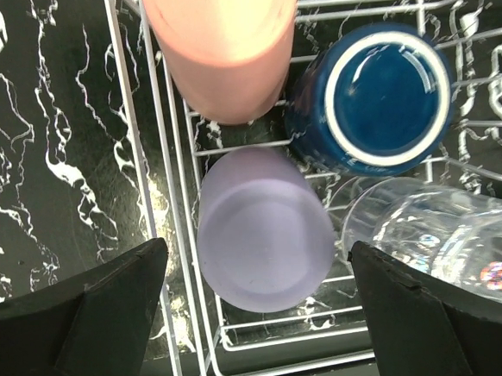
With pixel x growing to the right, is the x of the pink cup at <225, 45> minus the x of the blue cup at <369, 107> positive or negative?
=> Negative.
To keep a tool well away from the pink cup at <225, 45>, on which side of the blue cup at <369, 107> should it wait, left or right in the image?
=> Right.
